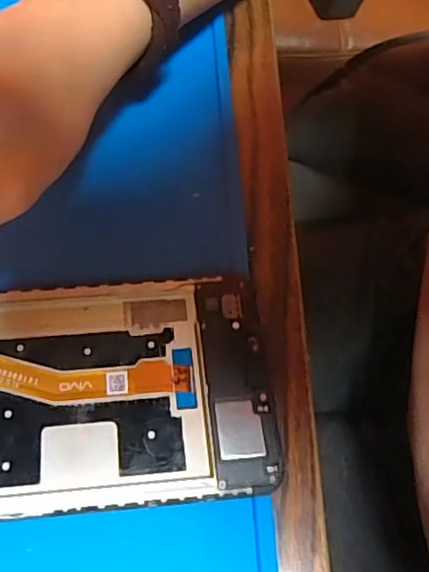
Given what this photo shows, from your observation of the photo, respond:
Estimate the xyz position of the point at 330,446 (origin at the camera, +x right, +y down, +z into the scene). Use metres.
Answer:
(0.088, 0.120, 0.477)

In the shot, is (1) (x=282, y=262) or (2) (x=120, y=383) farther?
(1) (x=282, y=262)

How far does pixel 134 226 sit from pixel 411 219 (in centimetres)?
36.8

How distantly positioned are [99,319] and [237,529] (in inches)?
3.09

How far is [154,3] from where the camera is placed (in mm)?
190

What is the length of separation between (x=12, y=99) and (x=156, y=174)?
3.61 inches

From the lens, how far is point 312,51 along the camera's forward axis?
687mm

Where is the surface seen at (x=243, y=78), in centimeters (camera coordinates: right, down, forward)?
(1.3, -9.7, 25.3)

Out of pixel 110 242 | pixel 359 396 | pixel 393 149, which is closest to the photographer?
pixel 110 242

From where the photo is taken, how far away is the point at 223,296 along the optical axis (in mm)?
205

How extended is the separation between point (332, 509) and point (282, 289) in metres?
0.27

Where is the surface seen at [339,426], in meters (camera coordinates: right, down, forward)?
(0.099, 0.110, 0.493)

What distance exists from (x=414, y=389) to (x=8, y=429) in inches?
11.41

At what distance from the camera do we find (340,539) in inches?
16.55

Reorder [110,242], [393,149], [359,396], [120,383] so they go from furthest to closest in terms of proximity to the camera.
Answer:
[393,149] → [359,396] → [110,242] → [120,383]

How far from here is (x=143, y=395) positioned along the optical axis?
19.3 cm

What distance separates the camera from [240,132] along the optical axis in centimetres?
24.2

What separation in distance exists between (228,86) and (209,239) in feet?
0.26

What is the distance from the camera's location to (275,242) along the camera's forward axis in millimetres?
226

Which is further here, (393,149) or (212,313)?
(393,149)

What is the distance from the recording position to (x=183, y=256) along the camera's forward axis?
0.22 metres

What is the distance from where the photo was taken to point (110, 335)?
19.9cm
